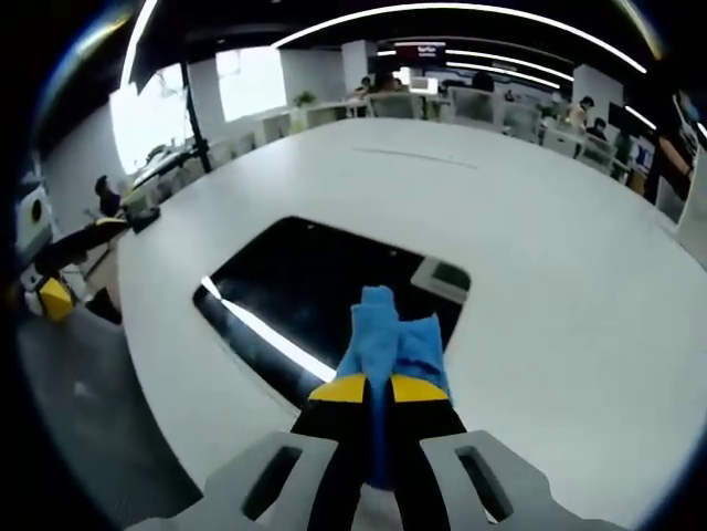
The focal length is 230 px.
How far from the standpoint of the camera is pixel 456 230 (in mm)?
243

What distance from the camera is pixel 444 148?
19.78 inches

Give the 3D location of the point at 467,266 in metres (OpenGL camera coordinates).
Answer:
(0.093, 0.005, -0.202)

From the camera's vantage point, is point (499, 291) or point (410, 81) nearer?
point (499, 291)

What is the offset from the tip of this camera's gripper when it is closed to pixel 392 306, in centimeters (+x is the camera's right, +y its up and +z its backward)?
(0.4, 3.5, -0.7)

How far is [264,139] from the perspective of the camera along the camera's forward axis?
3.798m

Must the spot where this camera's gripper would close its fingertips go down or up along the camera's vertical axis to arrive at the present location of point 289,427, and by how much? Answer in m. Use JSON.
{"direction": "down", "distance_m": 0.039}

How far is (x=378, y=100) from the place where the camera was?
66.25 inches

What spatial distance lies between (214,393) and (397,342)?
13.7 centimetres

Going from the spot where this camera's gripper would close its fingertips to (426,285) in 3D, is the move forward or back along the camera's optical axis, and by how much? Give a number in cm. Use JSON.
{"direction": "forward", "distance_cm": 5.3}

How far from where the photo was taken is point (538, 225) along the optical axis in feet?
0.810

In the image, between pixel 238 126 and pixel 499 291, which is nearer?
pixel 499 291

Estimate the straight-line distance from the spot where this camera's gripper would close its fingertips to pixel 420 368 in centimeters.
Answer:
2.1

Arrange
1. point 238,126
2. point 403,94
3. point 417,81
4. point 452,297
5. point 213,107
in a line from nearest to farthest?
point 452,297 → point 403,94 → point 417,81 → point 213,107 → point 238,126

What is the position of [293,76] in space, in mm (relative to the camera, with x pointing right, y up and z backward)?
(-1824, 4807, -4078)

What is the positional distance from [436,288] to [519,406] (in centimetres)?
11.0

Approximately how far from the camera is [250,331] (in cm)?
16.1

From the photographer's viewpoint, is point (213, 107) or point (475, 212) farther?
point (213, 107)

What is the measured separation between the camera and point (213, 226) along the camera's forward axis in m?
0.305

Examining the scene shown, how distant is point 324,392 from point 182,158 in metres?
0.921

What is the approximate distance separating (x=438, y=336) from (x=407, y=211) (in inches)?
7.22

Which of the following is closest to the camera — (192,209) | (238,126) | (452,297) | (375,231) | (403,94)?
(452,297)

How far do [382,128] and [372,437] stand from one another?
0.875m

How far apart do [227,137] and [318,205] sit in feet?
16.798

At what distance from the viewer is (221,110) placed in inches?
127.65

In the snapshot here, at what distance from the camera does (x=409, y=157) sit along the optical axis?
44.3cm

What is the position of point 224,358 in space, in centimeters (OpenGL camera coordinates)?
(-11.0, -6.8, -14.8)
